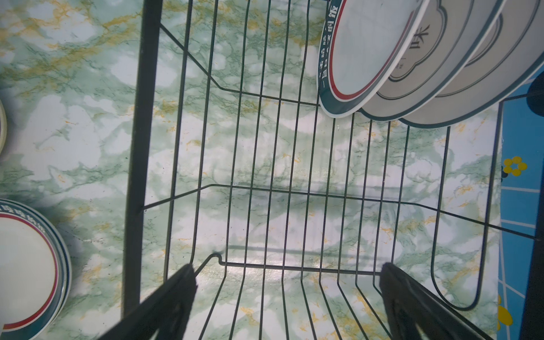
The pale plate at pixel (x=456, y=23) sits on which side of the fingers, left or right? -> right
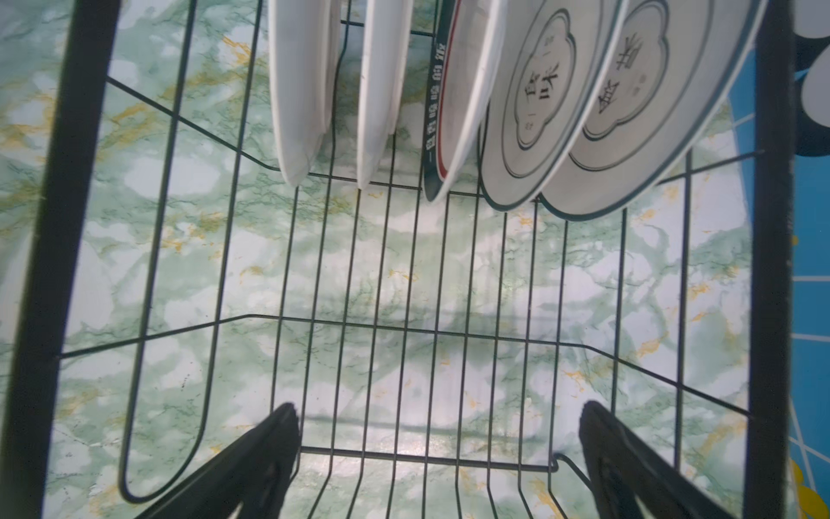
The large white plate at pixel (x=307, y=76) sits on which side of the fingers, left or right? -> left
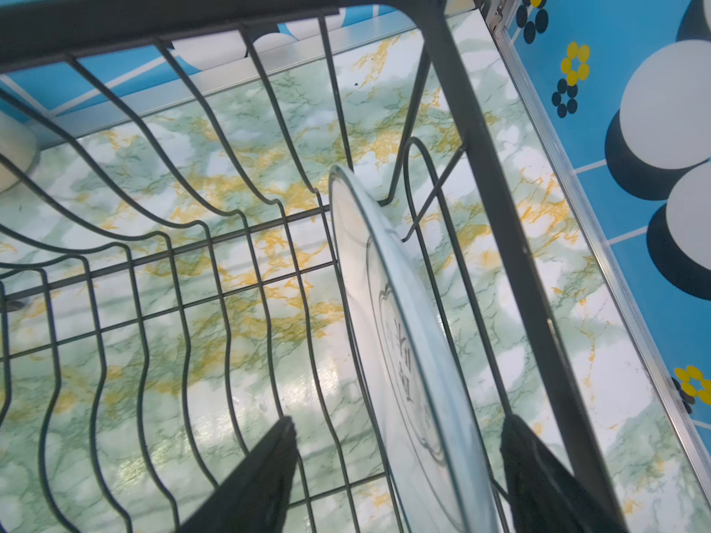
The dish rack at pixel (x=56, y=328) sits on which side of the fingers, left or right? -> left
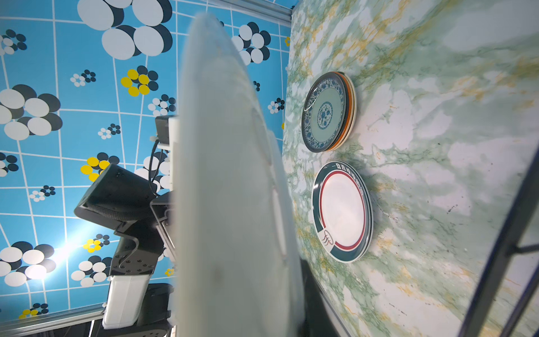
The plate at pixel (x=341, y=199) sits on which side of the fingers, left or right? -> right
